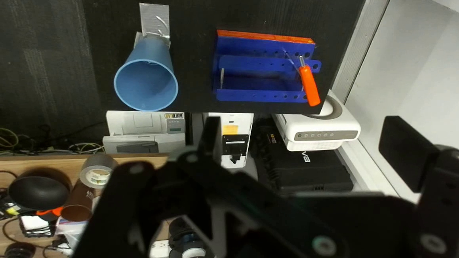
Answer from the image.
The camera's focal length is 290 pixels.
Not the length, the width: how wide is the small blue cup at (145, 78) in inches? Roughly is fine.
3 inches
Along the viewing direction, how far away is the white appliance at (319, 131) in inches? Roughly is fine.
58 inches
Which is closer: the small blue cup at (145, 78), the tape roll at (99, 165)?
the small blue cup
